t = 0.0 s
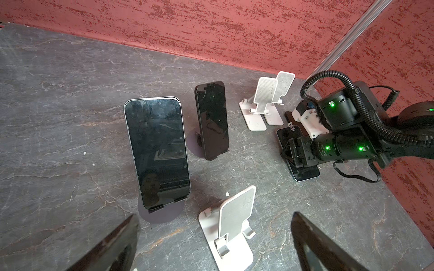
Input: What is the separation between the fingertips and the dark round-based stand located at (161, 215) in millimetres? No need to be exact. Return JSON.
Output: {"value_mm": 219}
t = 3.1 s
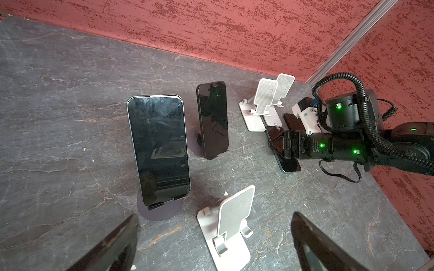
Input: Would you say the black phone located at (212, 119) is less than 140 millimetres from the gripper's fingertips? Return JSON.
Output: {"value": false}
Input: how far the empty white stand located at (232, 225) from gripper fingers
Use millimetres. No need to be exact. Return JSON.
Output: {"value_mm": 162}
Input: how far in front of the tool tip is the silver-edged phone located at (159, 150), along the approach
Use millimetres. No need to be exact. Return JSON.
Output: {"value_mm": 120}
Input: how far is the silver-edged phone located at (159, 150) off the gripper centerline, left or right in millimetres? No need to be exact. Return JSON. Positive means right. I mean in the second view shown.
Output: {"right_mm": -75}
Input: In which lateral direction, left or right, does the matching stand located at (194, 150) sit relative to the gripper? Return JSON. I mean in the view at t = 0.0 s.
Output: {"value": "left"}
